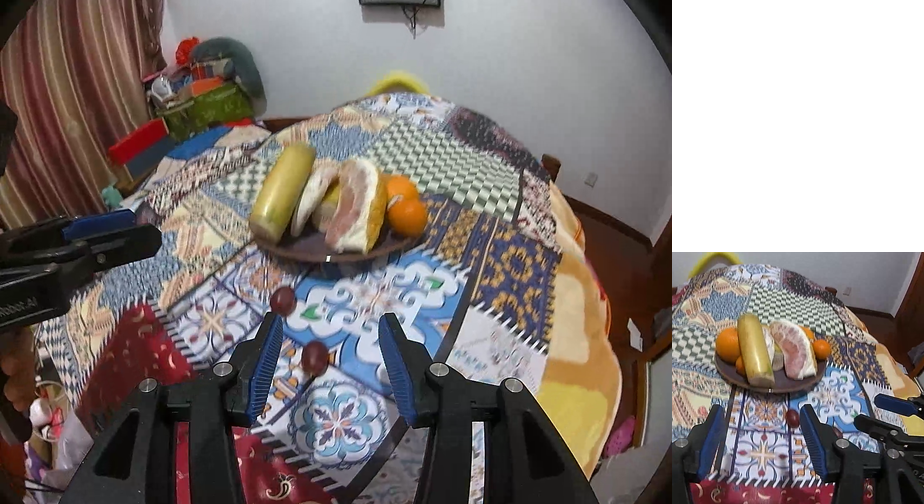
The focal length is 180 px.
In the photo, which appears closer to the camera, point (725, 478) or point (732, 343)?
point (725, 478)

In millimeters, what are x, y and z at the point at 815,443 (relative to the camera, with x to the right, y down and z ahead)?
(10, 33, 87)

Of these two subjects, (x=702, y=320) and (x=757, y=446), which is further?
(x=702, y=320)

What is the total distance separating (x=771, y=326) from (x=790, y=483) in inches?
9.63

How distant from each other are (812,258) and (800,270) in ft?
0.50

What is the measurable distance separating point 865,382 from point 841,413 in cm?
9.5

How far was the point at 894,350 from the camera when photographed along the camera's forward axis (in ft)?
5.49

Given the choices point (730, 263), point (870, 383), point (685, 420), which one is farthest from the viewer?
point (730, 263)

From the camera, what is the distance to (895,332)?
1941mm

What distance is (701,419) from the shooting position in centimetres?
20.1

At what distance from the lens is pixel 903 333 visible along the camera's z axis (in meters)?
1.90

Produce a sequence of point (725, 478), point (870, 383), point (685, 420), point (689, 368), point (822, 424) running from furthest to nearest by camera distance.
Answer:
point (870, 383) → point (689, 368) → point (685, 420) → point (725, 478) → point (822, 424)

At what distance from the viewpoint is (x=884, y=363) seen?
406 mm

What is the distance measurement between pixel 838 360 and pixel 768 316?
0.20m

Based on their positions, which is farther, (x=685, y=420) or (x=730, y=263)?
(x=730, y=263)

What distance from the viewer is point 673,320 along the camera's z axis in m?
0.32

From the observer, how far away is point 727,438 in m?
0.20

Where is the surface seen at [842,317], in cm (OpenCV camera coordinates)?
(14.4, -18.2, 52.5)

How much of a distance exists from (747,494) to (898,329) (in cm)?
235.7

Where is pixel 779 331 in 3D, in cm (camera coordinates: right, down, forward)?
(-3.0, -7.9, 29.4)

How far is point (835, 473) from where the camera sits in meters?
0.07

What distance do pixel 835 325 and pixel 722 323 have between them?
286 mm

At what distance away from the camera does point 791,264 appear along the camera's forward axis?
1280mm
